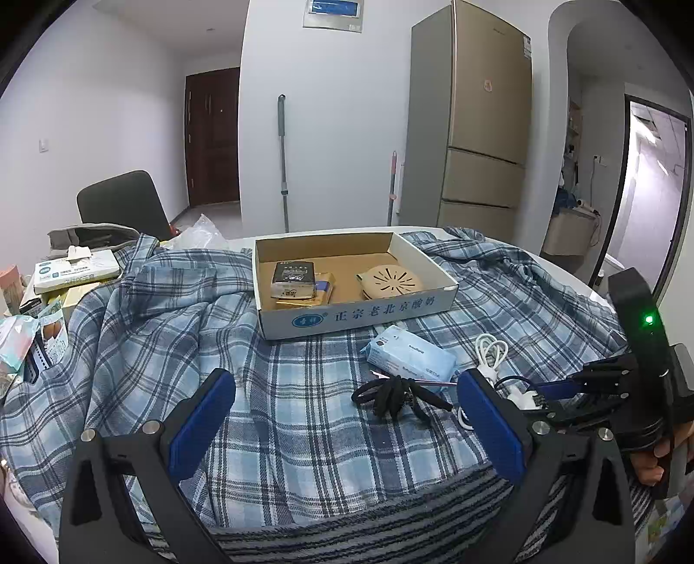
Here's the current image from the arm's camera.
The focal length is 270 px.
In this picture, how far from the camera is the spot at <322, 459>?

0.167 m

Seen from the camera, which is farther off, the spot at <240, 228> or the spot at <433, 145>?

the spot at <240, 228>

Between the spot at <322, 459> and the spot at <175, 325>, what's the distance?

0.206 m

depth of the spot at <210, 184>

3.429 m

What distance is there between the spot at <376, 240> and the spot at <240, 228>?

2.705 m

